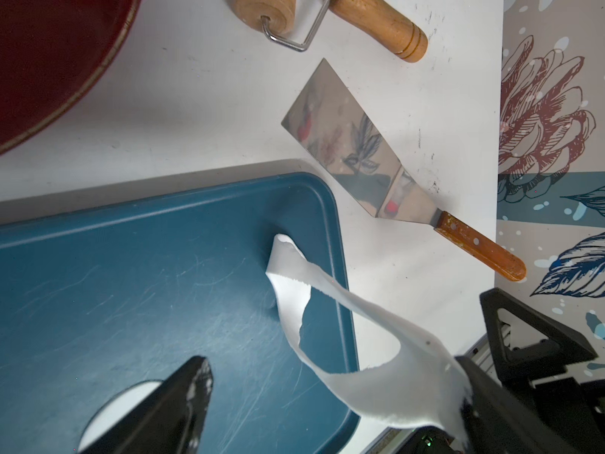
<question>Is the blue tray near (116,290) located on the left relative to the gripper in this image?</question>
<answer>yes</answer>
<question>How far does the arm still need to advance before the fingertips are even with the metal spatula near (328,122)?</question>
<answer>about 0.182 metres</answer>
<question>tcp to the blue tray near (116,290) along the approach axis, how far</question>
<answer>about 0.055 metres</answer>
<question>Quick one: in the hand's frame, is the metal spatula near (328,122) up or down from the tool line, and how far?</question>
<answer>up 0.059 metres</answer>
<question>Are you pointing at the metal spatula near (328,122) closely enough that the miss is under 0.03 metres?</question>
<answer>no</answer>
